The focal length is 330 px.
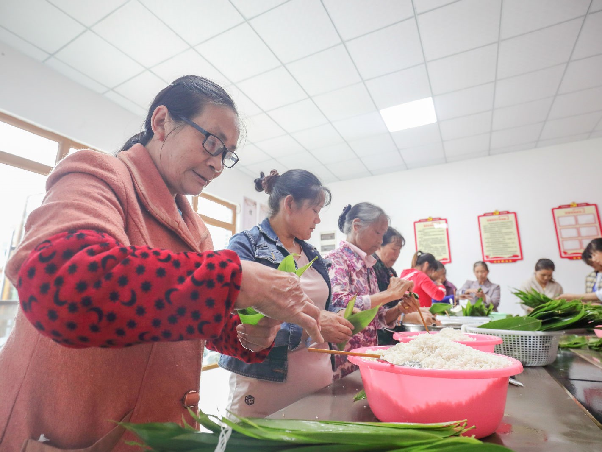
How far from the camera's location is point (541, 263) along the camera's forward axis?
191 inches

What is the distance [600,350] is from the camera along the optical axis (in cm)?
178

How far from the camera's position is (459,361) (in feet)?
2.40

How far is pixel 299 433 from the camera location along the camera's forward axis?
1.74 ft

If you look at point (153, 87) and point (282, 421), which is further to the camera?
point (153, 87)

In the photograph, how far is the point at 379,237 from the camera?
7.28 ft

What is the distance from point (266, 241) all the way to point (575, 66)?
4049mm

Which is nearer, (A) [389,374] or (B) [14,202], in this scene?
(A) [389,374]

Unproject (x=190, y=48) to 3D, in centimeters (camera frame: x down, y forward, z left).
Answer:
(-168, 308, 104)

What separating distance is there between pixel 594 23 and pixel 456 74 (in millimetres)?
1124

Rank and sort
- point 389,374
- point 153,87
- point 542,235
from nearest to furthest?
point 389,374 → point 153,87 → point 542,235

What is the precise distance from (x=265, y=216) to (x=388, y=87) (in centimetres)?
271

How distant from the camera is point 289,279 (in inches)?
25.3

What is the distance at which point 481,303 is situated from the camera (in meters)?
2.72

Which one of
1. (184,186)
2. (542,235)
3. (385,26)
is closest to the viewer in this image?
(184,186)

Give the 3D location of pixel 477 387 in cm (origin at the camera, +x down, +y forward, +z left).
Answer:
(32, 66, -35)

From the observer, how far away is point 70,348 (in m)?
0.60

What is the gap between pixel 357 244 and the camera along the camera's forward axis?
87.5 inches

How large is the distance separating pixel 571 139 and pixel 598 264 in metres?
2.40

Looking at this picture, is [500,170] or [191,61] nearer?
[191,61]

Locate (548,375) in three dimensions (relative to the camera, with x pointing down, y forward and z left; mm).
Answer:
(567, 1281, -942)

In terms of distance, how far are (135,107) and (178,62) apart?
46.9 inches

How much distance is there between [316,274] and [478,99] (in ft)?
11.9
